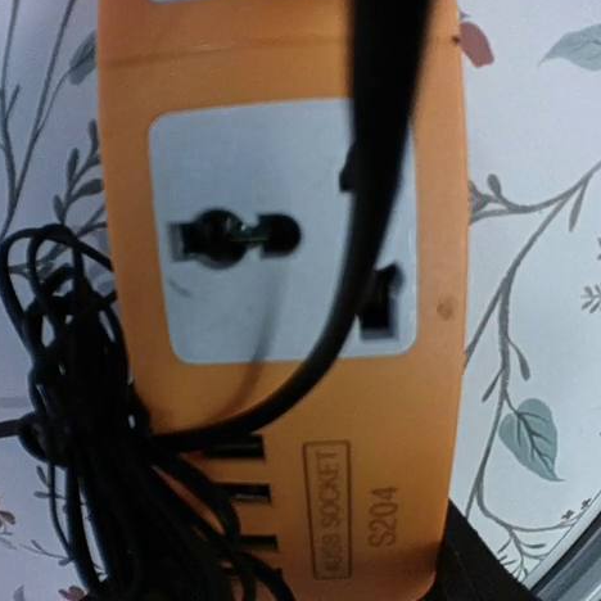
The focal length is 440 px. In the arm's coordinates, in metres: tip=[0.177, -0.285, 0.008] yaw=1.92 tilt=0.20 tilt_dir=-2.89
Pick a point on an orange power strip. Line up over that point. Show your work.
Orange power strip: at (340, 486)
Spot straight below the gripper: (311, 512)
Offset right in the picture ≈ 0.005 m
Offset up in the picture ≈ 0.027 m
Picture right, in the arm's axes = (cos(yaw), sin(yaw)) = (cos(1.92), sin(1.92)) = (-0.342, 0.940)
Picture up, in the arm's axes = (-sin(yaw), cos(yaw)) = (-0.940, -0.342)
Move = offset right × picture right + offset up × picture up = 0.005 × (-0.342, 0.940) + 0.027 × (-0.940, -0.342) = (-0.027, -0.005) m
Target = tip + move = (0.177, -0.285) + (-0.027, -0.005) = (0.150, -0.290) m
Length of the move = √((-0.027)² + (-0.005)²) = 0.027 m
Already lined up (within 0.02 m)? 0.027 ≥ 0.02, so no
